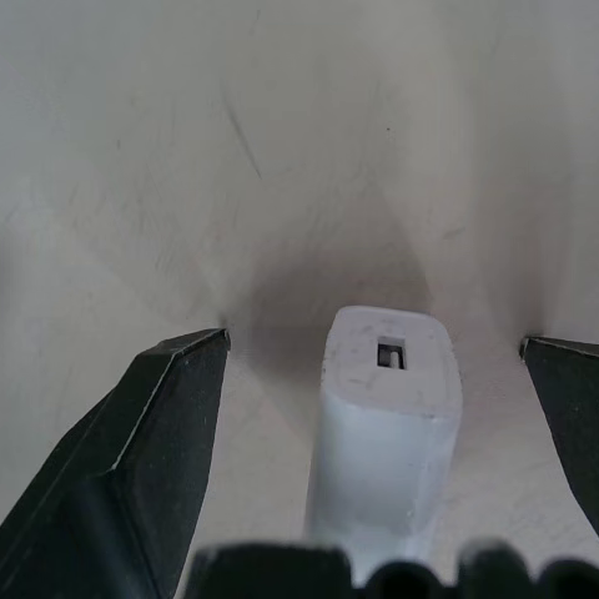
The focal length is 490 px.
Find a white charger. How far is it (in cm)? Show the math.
Pixel: (391, 387)
Edges: (316, 439), (450, 455)
Size in the image = √((450 − 316)² + (455 − 439)²) = 135 px
Physical size ≈ 2.1 cm
Distance from the camera = focal length × physical size / size in the image = 490 × 2.1 / 135 = 7.6 cm
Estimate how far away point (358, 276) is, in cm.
10.4
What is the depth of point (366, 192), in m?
0.10
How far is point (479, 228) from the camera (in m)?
0.10
